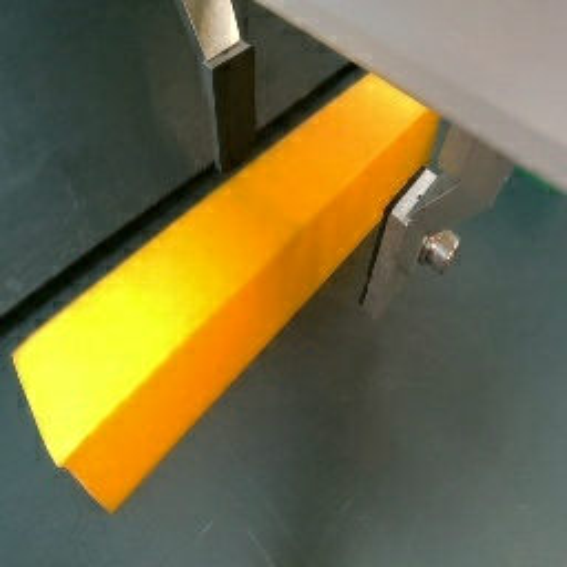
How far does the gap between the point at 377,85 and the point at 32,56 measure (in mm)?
164

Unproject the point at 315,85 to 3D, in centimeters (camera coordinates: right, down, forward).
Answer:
(2.7, -10.4, 23.8)

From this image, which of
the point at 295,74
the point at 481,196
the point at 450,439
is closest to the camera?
the point at 481,196

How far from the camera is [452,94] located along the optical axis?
6.0 cm

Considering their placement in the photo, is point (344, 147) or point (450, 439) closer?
point (450, 439)

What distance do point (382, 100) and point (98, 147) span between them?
140 mm

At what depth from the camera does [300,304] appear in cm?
15.3

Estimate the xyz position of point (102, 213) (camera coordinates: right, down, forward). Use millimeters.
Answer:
(-85, -27, 169)

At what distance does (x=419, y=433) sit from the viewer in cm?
12.5

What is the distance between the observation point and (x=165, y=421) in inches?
4.57

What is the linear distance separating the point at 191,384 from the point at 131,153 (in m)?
0.105

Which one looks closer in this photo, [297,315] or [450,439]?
[450,439]

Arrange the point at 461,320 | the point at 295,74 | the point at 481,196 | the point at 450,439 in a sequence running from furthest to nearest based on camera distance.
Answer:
the point at 295,74
the point at 461,320
the point at 450,439
the point at 481,196

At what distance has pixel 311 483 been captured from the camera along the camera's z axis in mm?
119

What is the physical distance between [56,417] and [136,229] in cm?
10.3

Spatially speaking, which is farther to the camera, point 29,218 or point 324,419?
point 29,218

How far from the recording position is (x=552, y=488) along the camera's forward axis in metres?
0.115

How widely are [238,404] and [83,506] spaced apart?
0.059m

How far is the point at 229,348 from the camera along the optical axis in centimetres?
12.6

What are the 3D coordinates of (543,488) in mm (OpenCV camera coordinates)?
(89, 51, 115)

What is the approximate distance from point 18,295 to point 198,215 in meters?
0.090

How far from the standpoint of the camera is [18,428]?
0.133 metres

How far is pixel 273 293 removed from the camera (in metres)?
0.132
